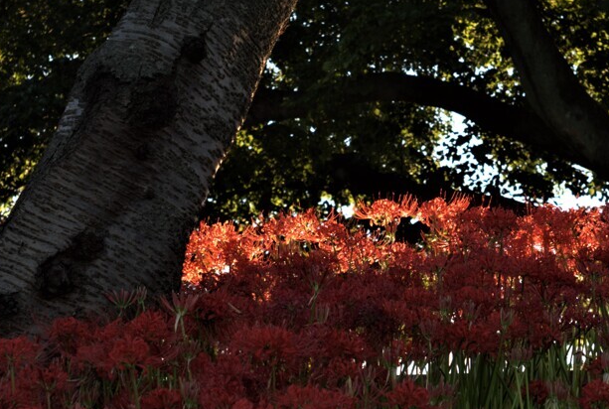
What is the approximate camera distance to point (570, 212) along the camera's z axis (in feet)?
37.7

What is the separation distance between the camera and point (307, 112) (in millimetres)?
30789

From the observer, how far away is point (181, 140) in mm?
10995

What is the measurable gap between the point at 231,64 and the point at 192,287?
1.21m

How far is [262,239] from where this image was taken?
40.4ft

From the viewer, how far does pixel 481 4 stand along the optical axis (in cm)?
3510

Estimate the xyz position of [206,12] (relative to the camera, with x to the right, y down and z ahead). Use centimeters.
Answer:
(-50, -98, 1144)

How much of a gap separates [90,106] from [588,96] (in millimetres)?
19280

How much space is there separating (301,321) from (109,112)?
223 cm

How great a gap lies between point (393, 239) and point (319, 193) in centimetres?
2840

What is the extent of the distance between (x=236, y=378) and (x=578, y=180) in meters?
34.2

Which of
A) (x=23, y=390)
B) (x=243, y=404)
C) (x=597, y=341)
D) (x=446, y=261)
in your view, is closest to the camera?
(x=243, y=404)

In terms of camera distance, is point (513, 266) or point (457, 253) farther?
point (457, 253)

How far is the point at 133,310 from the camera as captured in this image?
34.8 feet

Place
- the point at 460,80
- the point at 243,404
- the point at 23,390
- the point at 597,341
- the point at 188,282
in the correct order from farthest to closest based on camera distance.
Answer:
the point at 460,80, the point at 188,282, the point at 597,341, the point at 23,390, the point at 243,404

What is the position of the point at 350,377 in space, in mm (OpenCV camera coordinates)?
(151, 573, 7359)

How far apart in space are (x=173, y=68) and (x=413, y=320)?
3209 mm

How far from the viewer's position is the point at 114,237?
34.5 feet

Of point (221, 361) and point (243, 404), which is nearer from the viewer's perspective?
point (243, 404)

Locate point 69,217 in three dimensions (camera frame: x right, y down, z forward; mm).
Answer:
(-1100, 63, 10467)

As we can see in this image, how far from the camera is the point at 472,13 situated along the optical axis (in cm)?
3170

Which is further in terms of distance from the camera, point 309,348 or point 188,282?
point 188,282

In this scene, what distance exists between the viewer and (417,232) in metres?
36.0
